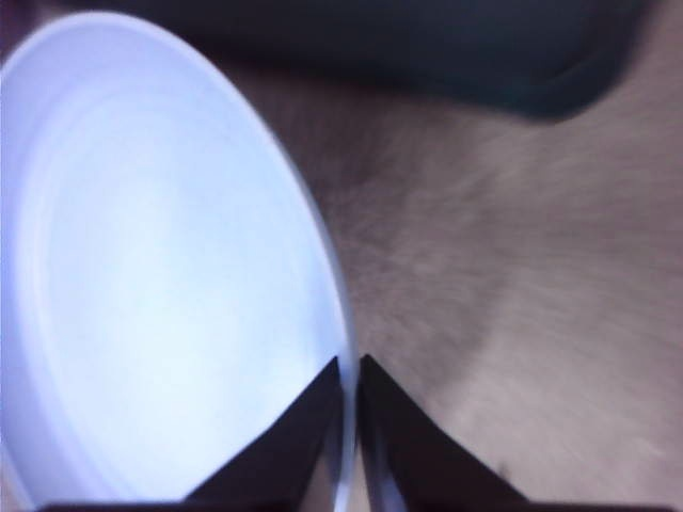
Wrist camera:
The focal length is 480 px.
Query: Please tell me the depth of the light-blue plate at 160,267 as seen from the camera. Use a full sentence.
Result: Relative to the camera, the light-blue plate at 160,267 sits at a depth of 162 mm.
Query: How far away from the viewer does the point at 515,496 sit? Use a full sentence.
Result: The distance from the camera to the point at 515,496 is 66 mm.
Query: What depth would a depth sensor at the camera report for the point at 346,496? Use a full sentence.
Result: In camera coordinates, the point at 346,496 has a depth of 108 mm.
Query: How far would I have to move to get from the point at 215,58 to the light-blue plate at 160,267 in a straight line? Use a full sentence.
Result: The distance from the point at 215,58 to the light-blue plate at 160,267 is 90 mm.
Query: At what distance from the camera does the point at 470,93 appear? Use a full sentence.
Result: In camera coordinates, the point at 470,93 has a depth of 160 mm.
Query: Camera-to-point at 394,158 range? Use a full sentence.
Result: Measured from the camera, the point at 394,158 is 177 mm away.
